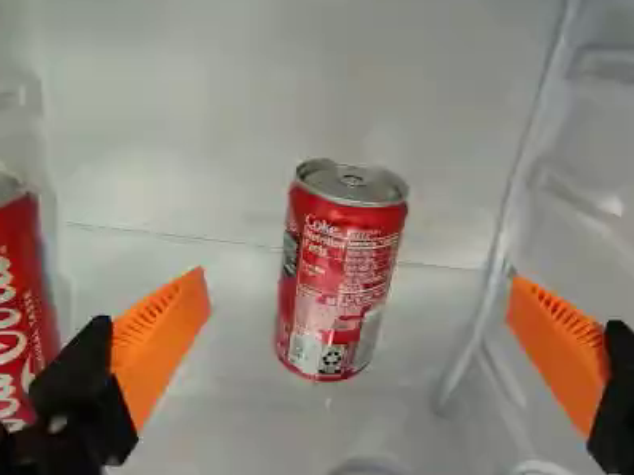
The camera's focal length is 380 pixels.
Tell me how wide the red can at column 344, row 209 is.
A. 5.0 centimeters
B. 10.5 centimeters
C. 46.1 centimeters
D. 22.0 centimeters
A
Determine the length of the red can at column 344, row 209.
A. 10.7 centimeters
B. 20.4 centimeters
A
